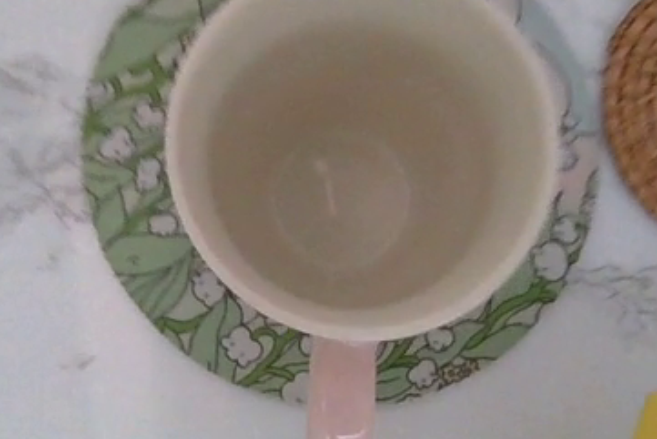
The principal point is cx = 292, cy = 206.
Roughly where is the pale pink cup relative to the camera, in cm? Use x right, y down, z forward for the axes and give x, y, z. (2.5, -2.1, 25.1)
